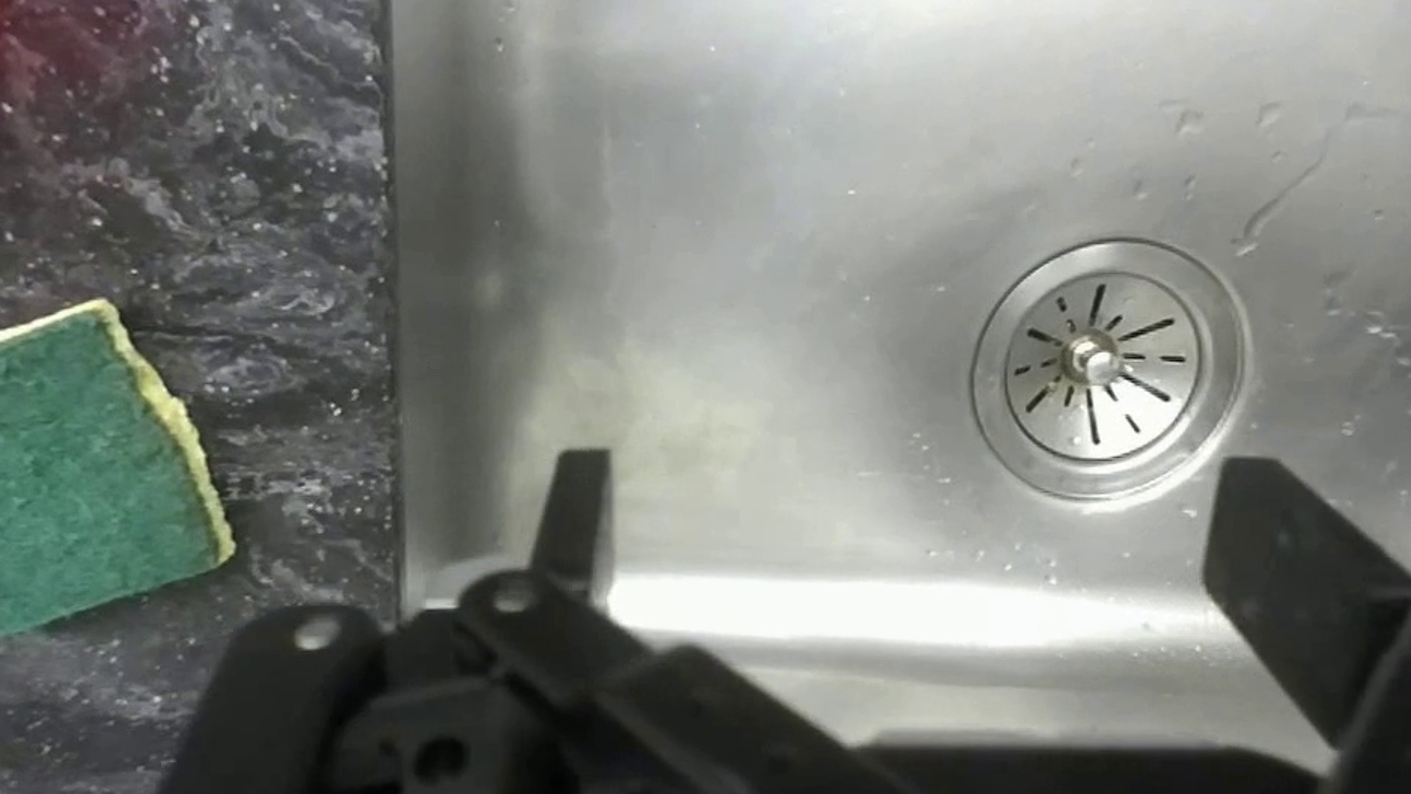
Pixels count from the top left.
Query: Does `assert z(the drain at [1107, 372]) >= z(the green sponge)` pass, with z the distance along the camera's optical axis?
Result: Yes
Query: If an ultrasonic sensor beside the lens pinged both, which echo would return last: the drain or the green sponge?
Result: The drain
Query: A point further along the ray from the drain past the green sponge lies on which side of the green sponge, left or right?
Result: Left
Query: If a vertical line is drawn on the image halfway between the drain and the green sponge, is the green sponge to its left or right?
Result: Left
